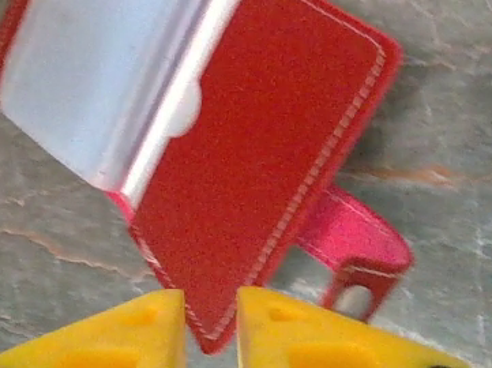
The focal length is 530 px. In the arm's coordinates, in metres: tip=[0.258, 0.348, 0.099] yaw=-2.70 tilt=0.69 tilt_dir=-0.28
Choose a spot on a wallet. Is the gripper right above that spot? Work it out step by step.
Wallet: at (184, 77)
Where the gripper would land: (340, 226)
Gap right in the picture ≈ -0.052 m
Gap up in the picture ≈ 0.044 m
Picture right, in the arm's axes = (cos(yaw), sin(yaw)) = (cos(-2.70), sin(-2.70)) = (-0.904, -0.427)
Picture up, in the arm's axes = (-sin(yaw), cos(yaw)) = (0.427, -0.904)
Move = gap right × picture right + gap up × picture up = -0.052 × (-0.904, -0.427) + 0.044 × (0.427, -0.904) = (0.066, -0.018) m
Target = tip + move = (0.258, 0.348) + (0.066, -0.018) = (0.324, 0.330) m
Distance to move = √(0.066² + (-0.018)²) = 0.068 m
Lined up (within 0.02 m)? 0.068 ≥ 0.02, so no
